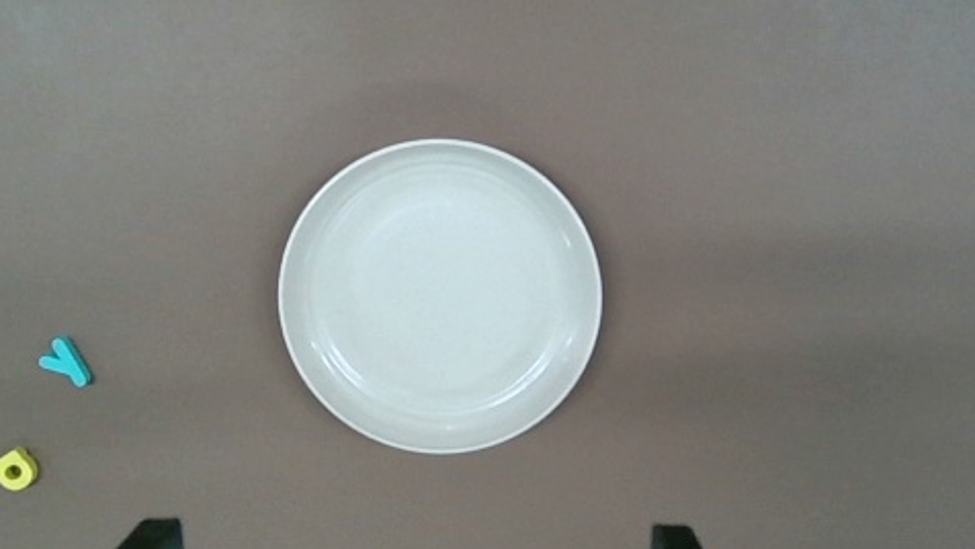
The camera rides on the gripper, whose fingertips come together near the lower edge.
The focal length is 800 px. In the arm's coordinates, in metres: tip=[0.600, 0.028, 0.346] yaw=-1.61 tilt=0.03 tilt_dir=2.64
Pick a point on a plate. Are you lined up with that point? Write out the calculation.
Plate: pixel (441, 289)
Where the gripper would land: (462, 268)
Error right in the image ≈ -0.013 m
Error up in the image ≈ -0.014 m
Image right, in the arm's axes = (cos(yaw), sin(yaw)) = (cos(-1.61), sin(-1.61)) = (-0.039, -0.999)
Image up, in the arm's axes = (-sin(yaw), cos(yaw)) = (0.999, -0.039)
Move = error right × image right + error up × image up = -0.013 × (-0.039, -0.999) + (-0.014) × (0.999, -0.039) = (-0.013, 0.014) m
New position = tip + move = (0.600, 0.028) + (-0.013, 0.014) = (0.587, 0.042) m
Length of the move = √((-0.013)² + 0.014²) = 0.019 m
Lined up (within 0.02 m)? 0.019 < 0.02, so yes
